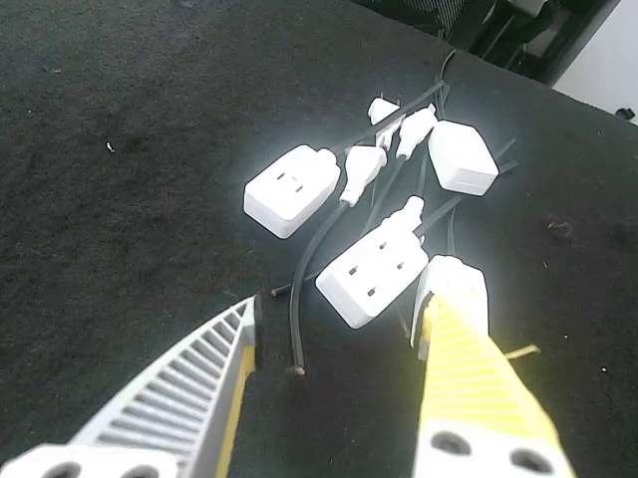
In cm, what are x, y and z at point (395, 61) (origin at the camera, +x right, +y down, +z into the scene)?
(6.9, -13.5, 35.7)

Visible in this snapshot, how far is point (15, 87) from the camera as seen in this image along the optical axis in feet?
0.83

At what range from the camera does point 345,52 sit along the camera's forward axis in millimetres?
348

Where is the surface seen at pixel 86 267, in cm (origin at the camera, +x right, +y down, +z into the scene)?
(-9.7, 1.5, 20.0)

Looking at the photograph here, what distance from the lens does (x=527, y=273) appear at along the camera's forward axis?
0.26 meters

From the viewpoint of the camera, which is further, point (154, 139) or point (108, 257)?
point (154, 139)

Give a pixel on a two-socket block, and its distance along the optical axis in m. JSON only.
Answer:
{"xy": [377, 270], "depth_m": 0.198}

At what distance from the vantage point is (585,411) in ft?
0.71

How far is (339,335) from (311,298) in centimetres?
2.2

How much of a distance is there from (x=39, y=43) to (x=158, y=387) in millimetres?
271

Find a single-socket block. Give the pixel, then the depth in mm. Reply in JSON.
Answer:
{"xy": [289, 186], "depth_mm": 225}

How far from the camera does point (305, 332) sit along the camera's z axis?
206 mm

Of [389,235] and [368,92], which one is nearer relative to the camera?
[389,235]

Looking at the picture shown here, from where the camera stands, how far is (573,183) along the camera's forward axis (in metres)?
0.32

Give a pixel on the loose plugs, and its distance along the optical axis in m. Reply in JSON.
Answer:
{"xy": [365, 170], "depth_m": 0.257}

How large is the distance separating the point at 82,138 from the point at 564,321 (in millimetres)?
276

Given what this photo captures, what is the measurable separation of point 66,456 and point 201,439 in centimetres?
2.2

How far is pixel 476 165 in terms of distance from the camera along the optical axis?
0.26 m

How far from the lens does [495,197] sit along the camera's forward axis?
0.957 ft
